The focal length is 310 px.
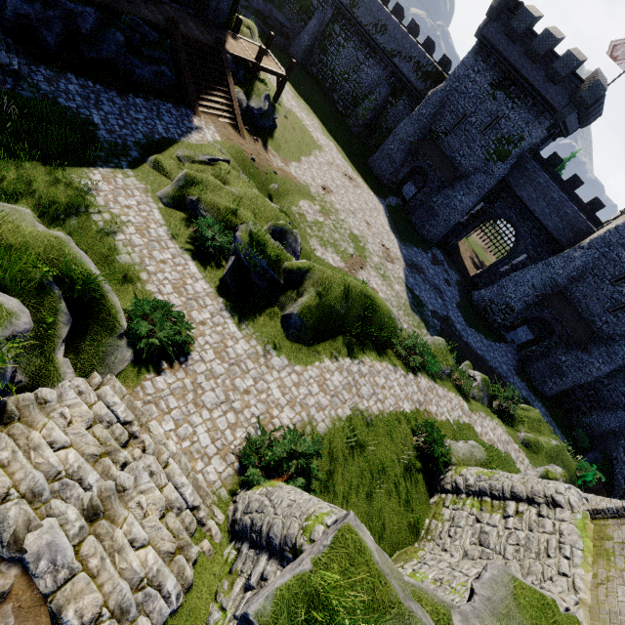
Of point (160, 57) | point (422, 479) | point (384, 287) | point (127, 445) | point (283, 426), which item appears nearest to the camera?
point (127, 445)

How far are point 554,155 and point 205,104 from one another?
33.9 metres

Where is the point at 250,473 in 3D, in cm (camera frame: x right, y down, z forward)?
(-159, 411, 800)

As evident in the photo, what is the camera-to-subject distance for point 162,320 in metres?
9.00

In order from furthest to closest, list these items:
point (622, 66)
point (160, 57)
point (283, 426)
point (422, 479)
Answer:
point (622, 66) → point (160, 57) → point (422, 479) → point (283, 426)

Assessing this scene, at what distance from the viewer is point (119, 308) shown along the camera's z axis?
8234 mm

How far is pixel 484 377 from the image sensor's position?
64.9 ft

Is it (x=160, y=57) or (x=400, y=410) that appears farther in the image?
(x=160, y=57)

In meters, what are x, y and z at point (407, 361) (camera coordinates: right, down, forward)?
(4.80, 2.49, 15.77)

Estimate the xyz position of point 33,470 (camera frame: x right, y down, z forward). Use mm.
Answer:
(-4687, 2652, 5254)

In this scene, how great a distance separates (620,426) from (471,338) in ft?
53.5

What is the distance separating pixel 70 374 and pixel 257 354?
5.30 meters

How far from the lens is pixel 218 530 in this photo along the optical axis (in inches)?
285

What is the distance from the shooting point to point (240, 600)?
5.74 meters

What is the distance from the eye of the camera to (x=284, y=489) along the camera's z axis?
24.3 ft

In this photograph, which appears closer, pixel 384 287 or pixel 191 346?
pixel 191 346

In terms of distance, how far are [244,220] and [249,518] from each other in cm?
1167

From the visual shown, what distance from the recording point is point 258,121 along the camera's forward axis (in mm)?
22984

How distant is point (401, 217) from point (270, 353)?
90.7ft

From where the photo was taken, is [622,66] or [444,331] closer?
[444,331]

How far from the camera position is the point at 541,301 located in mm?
30000

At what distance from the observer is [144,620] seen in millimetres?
5070

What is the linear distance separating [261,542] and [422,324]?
20.1m
